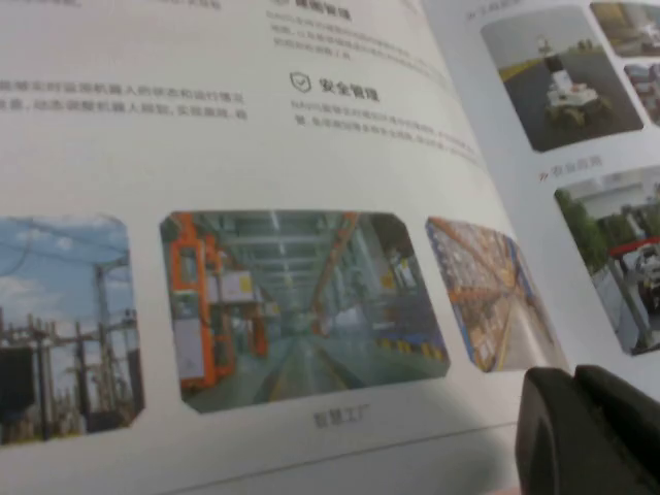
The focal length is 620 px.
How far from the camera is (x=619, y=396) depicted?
3.80 inches

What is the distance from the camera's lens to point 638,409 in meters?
0.09

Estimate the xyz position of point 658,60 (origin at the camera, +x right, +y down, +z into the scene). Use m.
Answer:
(0.120, -0.071, 0.227)

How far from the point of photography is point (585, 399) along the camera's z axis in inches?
3.77

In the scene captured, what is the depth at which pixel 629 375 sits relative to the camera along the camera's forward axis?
182 mm

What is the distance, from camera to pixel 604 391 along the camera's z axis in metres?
0.10

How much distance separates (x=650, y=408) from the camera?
0.305 feet

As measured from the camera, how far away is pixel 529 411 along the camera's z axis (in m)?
0.11

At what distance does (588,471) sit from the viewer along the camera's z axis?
0.251ft

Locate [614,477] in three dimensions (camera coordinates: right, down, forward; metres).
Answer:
(0.034, 0.027, 0.075)

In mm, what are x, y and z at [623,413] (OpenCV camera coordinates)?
(43, 23, 92)

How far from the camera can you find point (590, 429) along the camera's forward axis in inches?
3.40
